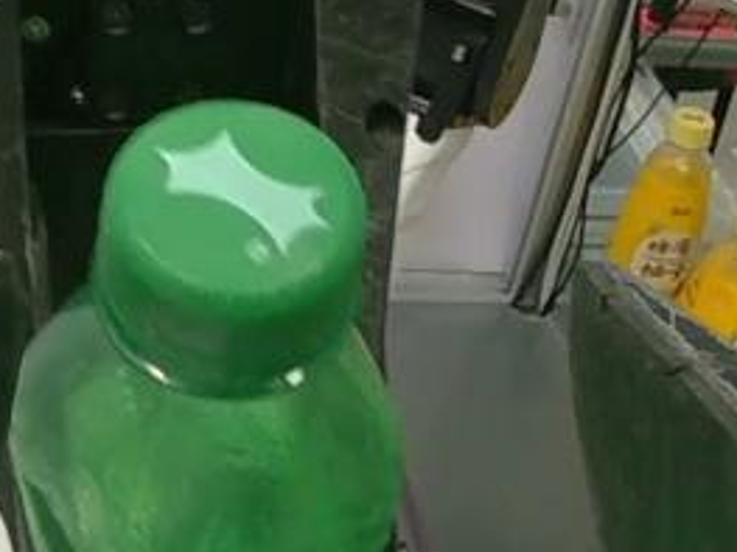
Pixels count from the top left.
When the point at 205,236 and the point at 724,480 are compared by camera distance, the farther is the point at 205,236.
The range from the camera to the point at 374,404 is 172 mm.
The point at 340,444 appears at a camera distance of 162 mm.
